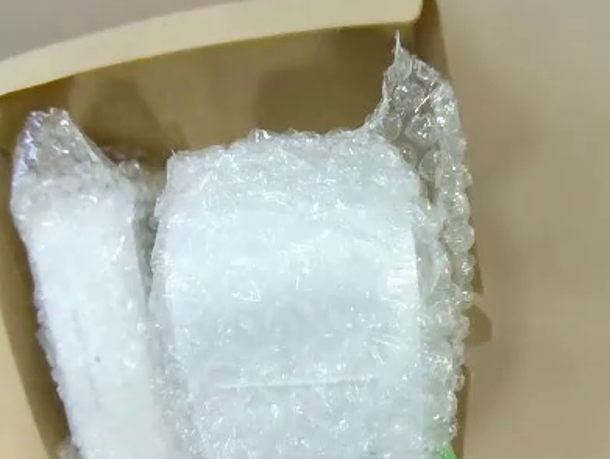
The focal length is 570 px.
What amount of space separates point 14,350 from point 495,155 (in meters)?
0.238

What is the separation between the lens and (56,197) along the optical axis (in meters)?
0.209

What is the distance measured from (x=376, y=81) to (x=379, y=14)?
0.302 feet

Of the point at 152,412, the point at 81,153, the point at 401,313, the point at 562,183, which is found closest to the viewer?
the point at 401,313

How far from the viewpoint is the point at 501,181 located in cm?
26.3

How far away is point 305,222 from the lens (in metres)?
0.098

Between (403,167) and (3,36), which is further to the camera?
(3,36)

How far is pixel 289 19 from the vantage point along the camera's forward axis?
6.71 inches

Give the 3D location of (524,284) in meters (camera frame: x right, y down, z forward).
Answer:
(0.112, 0.027, 0.272)

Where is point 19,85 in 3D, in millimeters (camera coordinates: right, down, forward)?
(-107, -56, 190)

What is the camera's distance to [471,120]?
0.848ft

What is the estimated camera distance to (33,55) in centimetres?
18.7

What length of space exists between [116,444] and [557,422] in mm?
236

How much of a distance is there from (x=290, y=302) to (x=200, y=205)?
0.080ft

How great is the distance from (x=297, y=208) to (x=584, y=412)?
265mm

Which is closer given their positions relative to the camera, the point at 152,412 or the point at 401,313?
the point at 401,313

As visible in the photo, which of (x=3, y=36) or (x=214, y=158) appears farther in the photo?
(x=3, y=36)

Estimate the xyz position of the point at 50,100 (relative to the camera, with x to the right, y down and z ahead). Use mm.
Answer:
(-121, -63, 249)

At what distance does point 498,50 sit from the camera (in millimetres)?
249

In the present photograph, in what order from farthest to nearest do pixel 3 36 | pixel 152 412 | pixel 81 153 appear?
1. pixel 3 36
2. pixel 152 412
3. pixel 81 153

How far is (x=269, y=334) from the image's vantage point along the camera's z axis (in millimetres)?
98

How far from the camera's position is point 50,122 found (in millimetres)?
203

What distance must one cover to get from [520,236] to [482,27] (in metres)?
0.103
